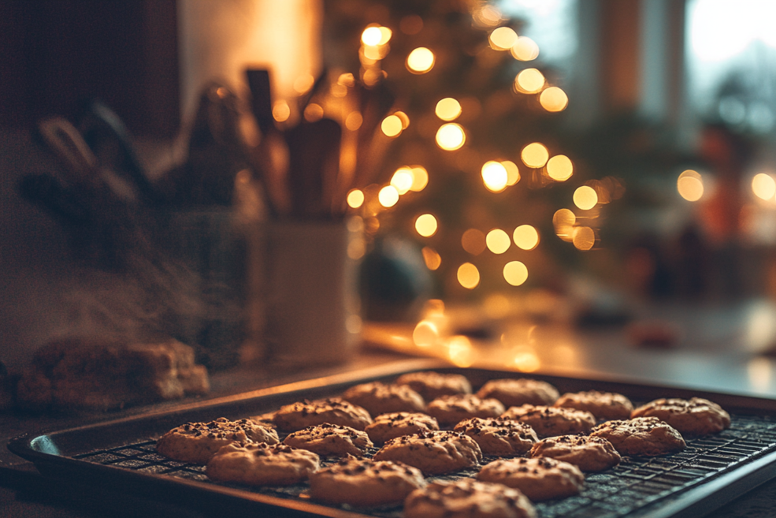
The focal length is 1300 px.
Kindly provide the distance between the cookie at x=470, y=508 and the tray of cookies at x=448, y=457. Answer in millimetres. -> Approx. 144 mm.
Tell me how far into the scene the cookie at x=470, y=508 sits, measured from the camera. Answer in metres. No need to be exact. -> Approx. 0.68 m.
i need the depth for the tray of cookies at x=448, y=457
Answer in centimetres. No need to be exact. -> Approx. 83 cm.
